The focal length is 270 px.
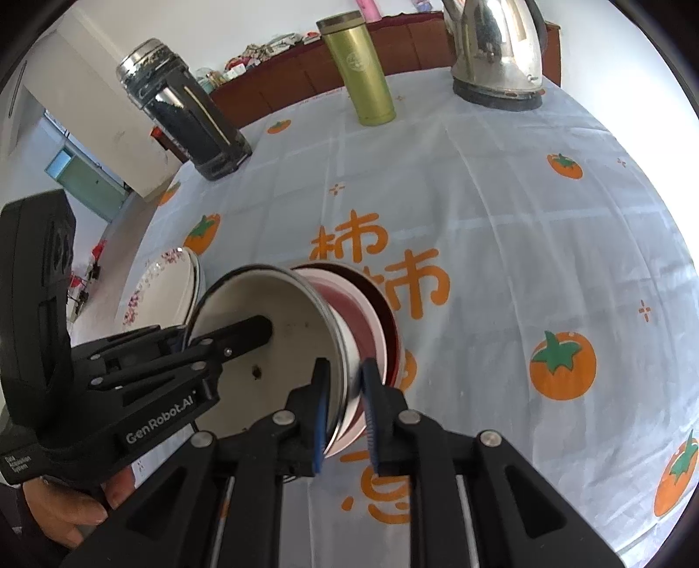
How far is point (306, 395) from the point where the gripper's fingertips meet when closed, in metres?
0.038

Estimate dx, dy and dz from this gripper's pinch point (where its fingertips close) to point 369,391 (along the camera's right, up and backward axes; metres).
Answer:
(0.009, 0.002, 0.035)

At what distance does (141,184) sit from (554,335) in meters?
4.379

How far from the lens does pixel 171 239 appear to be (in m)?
0.428

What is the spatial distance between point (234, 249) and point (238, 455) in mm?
304

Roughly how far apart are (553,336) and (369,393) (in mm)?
164

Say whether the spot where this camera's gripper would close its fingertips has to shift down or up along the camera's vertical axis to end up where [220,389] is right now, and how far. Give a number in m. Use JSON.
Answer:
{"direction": "down", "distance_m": 0.022}

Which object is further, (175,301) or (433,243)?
(175,301)

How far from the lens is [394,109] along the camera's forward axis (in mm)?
345

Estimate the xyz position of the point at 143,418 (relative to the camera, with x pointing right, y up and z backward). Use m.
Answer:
(-0.066, -0.040, -0.065)

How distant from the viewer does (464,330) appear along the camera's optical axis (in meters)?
0.187

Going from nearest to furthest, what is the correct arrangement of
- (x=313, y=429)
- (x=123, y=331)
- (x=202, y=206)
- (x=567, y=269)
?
(x=313, y=429) → (x=567, y=269) → (x=123, y=331) → (x=202, y=206)

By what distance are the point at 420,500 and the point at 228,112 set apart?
2.543 m

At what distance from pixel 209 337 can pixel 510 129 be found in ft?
1.319

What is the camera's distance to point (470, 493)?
5.7cm

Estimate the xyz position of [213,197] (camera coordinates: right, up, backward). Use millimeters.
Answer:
(-234, 186, -425)

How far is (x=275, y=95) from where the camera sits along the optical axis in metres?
1.619

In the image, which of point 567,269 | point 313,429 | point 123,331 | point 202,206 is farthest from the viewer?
point 202,206

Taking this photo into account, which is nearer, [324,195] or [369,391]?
[369,391]

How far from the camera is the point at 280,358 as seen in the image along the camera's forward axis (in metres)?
0.159

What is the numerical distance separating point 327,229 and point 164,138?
2.714m

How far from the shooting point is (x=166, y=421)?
7.3cm

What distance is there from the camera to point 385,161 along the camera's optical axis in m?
0.294

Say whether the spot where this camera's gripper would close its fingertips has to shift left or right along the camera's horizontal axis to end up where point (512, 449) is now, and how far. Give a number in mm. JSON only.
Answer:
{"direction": "right", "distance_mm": 49}

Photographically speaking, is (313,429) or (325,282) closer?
(313,429)

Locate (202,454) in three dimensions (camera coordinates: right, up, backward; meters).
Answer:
(-0.039, -0.044, -0.059)

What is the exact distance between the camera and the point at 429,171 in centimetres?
26.3
